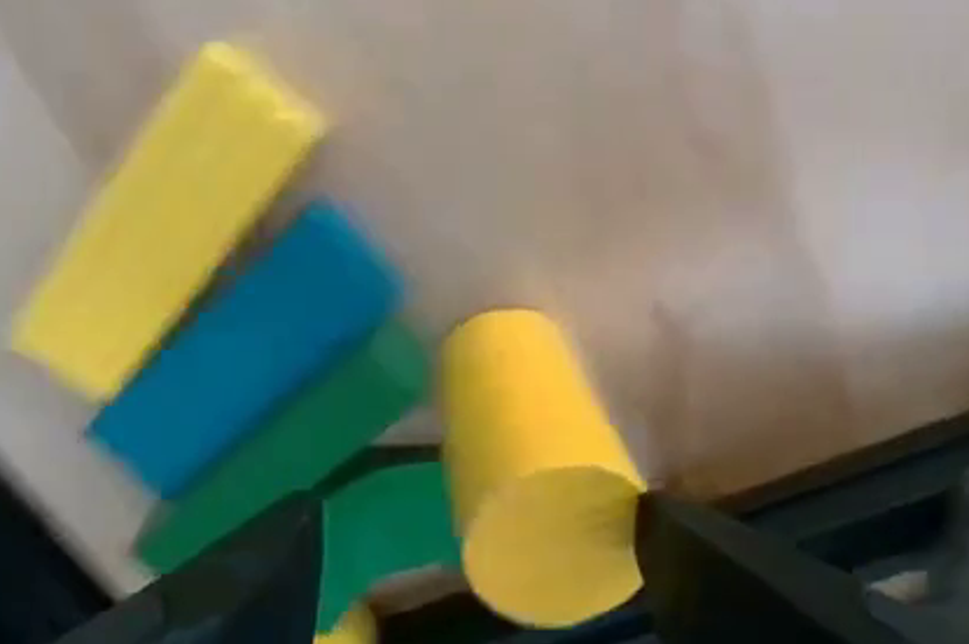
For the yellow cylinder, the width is 1.0 inches.
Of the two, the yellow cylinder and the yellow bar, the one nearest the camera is the yellow cylinder.
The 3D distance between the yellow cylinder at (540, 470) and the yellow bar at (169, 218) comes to 2.9 inches.
